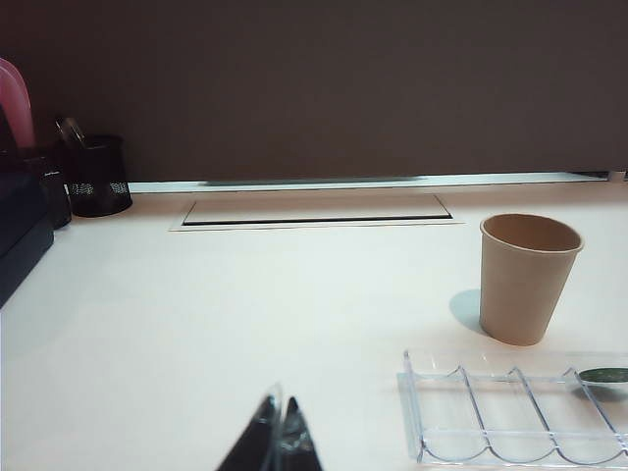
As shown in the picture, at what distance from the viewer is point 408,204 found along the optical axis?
66.6cm

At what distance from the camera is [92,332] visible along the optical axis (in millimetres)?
395

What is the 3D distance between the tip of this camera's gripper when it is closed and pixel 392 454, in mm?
214

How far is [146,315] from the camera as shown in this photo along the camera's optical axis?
1.366 ft

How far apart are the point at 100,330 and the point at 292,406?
19.7 centimetres

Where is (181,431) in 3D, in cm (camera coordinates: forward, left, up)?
(29.6, 9.4, -12.9)

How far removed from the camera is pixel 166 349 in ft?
1.218

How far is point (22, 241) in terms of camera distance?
0.468 m

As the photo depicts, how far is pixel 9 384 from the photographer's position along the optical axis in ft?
1.105

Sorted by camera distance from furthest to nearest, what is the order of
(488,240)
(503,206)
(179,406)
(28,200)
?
(503,206)
(28,200)
(488,240)
(179,406)

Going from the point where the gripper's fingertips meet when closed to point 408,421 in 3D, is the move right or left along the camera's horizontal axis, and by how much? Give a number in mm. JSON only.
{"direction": "right", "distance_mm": 67}

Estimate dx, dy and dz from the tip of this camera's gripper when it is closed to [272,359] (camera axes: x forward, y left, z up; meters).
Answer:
(0.263, 0.031, -0.061)

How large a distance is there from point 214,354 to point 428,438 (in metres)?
0.178

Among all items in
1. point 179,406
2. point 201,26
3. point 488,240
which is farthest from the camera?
point 201,26

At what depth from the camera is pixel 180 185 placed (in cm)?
71.8

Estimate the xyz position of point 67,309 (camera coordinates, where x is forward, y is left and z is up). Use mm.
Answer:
(426, 243, -69)

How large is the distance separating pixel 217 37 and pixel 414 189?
369 millimetres

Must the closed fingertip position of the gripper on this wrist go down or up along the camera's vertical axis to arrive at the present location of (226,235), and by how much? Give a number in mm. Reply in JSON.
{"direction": "up", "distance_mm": 39}

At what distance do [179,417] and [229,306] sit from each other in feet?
0.439

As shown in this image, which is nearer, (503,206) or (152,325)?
(152,325)

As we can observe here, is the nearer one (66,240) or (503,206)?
(66,240)

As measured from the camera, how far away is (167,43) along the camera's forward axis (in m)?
0.611

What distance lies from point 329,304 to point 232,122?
14.28 inches

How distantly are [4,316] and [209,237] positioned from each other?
0.743ft

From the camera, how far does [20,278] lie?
1.527 feet

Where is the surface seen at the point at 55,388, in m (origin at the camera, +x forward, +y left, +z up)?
(0.333, 0.199, -0.113)
